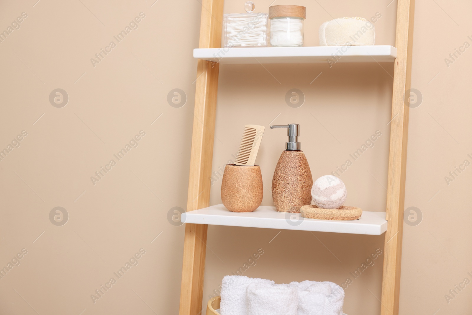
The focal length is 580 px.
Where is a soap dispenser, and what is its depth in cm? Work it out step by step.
Position in the image: (292, 174)
Edge pixels: (291, 212), (292, 123)
Size in the image = sqrt((292 - 291)^2 + (212 - 123)^2) = 89 px
Actual size ≈ 18.5 cm
Distance = focal length * actual size / size in the image = 580 * 18.5 / 89 = 120.6 cm
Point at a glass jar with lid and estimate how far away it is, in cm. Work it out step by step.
Position in the image: (286, 25)
Edge pixels: (285, 46), (287, 5)
Size in the image = sqrt((287 - 285)^2 + (46 - 5)^2) = 41 px
Actual size ≈ 8.4 cm
Distance = focal length * actual size / size in the image = 580 * 8.4 / 41 = 118.8 cm
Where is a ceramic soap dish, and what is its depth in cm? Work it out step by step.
Position in the image: (331, 213)
Edge pixels: (300, 212), (361, 214)
Size in the image = sqrt((361 - 300)^2 + (214 - 212)^2) = 61 px
Actual size ≈ 11.9 cm
Distance = focal length * actual size / size in the image = 580 * 11.9 / 61 = 113.1 cm
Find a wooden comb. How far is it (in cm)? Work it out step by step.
Position in the image: (250, 145)
Edge pixels: (242, 165), (257, 125)
Size in the image = sqrt((257 - 242)^2 + (165 - 125)^2) = 43 px
Actual size ≈ 9.0 cm
Distance = focal length * actual size / size in the image = 580 * 9.0 / 43 = 121.4 cm
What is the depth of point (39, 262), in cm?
150.3
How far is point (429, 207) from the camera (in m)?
1.25
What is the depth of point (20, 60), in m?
1.53
